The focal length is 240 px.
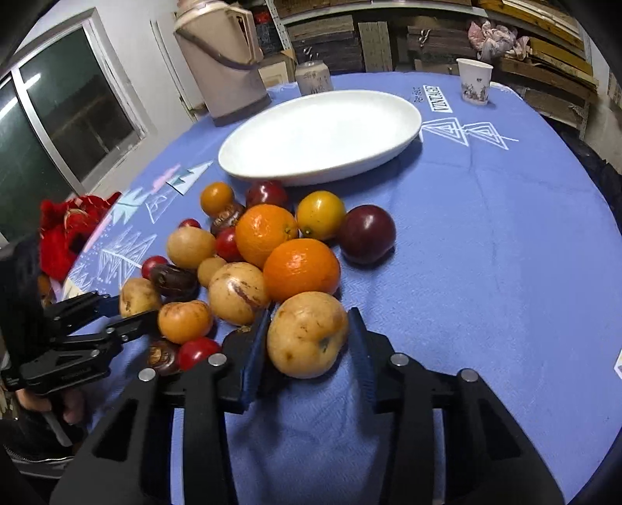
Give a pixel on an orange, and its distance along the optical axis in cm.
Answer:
(301,271), 13.0 cm

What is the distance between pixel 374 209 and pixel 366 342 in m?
0.089

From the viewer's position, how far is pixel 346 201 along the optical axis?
211mm

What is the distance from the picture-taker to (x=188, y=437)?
0.043 m

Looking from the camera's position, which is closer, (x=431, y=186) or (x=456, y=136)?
(x=431, y=186)

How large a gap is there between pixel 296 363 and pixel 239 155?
11.17 inches

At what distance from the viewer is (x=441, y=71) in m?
0.832

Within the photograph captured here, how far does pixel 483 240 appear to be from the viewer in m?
0.147

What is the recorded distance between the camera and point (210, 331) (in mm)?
165

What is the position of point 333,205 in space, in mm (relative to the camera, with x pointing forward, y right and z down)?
(166, 18, -35)

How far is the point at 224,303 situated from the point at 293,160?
0.197 m

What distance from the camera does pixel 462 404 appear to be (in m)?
0.052

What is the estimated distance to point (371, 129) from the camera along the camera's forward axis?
27.5cm

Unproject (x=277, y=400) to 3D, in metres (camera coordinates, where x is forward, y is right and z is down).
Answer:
(0.122, -0.018, 0.086)

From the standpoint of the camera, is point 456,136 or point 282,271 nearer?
point 282,271

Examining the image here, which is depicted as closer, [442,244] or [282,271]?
[282,271]

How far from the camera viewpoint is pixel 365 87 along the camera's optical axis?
16.49 inches

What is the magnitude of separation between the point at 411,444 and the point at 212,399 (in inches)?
2.23

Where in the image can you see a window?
(58,128)
